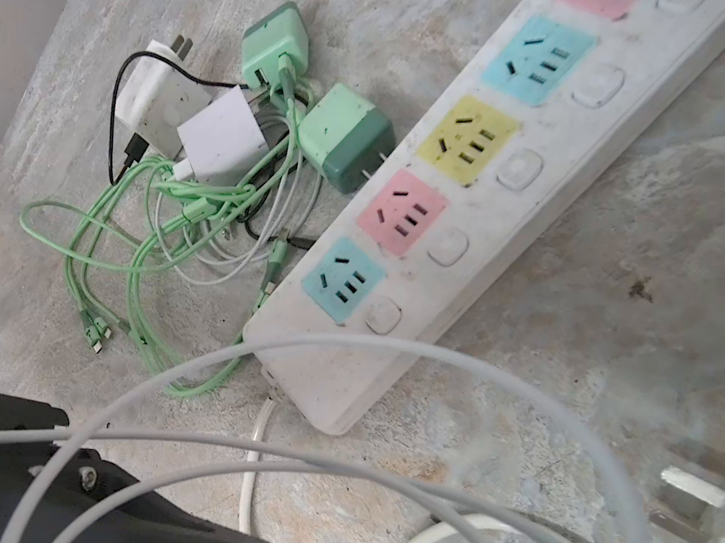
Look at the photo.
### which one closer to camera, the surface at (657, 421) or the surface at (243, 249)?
the surface at (657, 421)

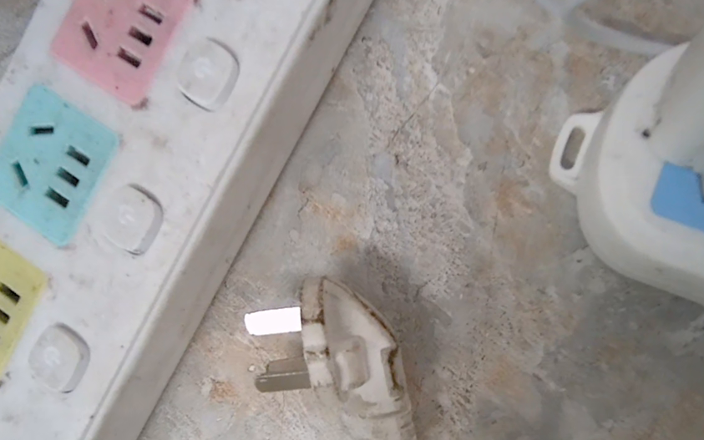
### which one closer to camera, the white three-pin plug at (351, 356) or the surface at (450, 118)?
the white three-pin plug at (351, 356)

